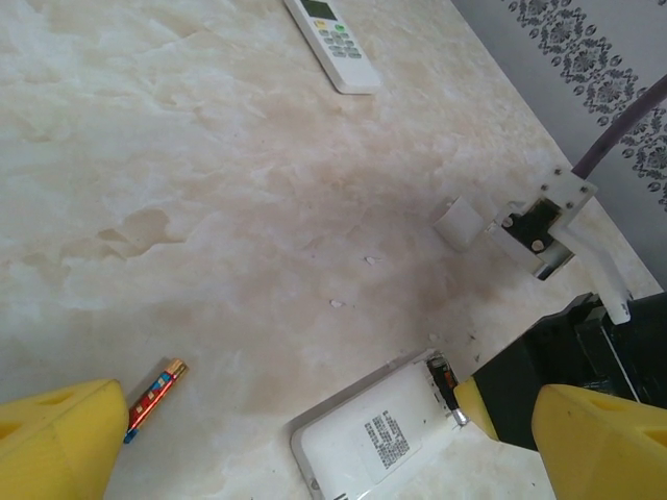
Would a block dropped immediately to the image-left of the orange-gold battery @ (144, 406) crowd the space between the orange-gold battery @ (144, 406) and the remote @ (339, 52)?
no
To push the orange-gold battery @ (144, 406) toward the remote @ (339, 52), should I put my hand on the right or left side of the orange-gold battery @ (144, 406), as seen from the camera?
left
